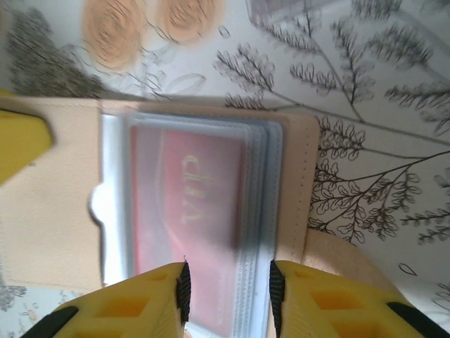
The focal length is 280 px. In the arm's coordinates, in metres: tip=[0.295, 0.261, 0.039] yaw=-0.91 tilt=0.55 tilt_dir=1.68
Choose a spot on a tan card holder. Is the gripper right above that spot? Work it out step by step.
Tan card holder: pixel (50, 234)
Where the gripper would land: (247, 255)
Error right in the image ~ -0.113 m
Error up in the image ~ -0.006 m (measured in the arm's xy plane; from this camera angle, the point appears above the landing spot)
Image right, in the arm's axes = (cos(yaw), sin(yaw)) = (cos(-0.91), sin(-0.91)) = (0.614, -0.790)
Image up, in the arm's axes = (-sin(yaw), cos(yaw)) = (0.790, 0.614)
Move = error right * image right + error up * image up = -0.113 * (0.614, -0.790) + (-0.006) * (0.790, 0.614) = (-0.074, 0.086) m
Goal = tip + move = (0.295, 0.261) + (-0.074, 0.086) = (0.221, 0.347) m
Length of the move = sqrt((-0.074)**2 + 0.086**2) = 0.113 m
Lined up (within 0.02 m)? 0.113 >= 0.02, so no
